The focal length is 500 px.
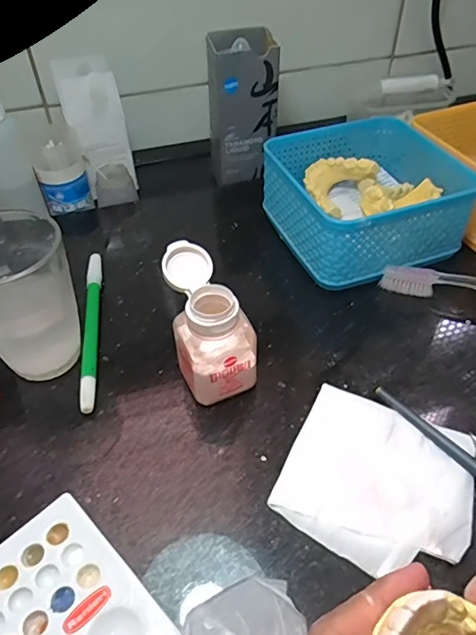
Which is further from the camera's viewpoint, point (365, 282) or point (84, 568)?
point (365, 282)

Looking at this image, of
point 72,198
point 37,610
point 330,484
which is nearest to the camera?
point 37,610

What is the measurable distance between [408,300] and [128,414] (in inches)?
8.52

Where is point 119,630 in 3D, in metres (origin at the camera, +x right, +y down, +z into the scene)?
(-0.051, 0.136, 0.216)

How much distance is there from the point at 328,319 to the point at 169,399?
0.414ft

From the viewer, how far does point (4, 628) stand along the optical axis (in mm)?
216

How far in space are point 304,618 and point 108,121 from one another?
0.411m

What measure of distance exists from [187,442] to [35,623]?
11.1 centimetres

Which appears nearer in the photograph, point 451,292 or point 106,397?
point 106,397

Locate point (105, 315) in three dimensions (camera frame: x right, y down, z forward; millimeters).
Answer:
(-97, -2, 362)

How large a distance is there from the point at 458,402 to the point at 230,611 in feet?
0.584

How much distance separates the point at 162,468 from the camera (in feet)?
0.911

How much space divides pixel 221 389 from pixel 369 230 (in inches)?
5.93

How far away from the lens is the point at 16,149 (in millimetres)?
410

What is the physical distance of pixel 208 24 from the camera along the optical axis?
2.298ft

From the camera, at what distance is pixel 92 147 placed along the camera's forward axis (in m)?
0.456

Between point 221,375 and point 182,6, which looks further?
point 182,6

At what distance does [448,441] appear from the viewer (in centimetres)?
28.0

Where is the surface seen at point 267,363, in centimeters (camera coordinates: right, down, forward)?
(1.9, 3.0, 32.6)

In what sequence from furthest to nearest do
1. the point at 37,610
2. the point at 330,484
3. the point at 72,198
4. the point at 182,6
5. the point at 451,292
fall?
1. the point at 182,6
2. the point at 72,198
3. the point at 451,292
4. the point at 330,484
5. the point at 37,610

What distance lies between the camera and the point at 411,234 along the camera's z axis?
0.360 metres

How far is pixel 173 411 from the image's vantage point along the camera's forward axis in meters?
0.304

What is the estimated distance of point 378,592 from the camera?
17.4 cm
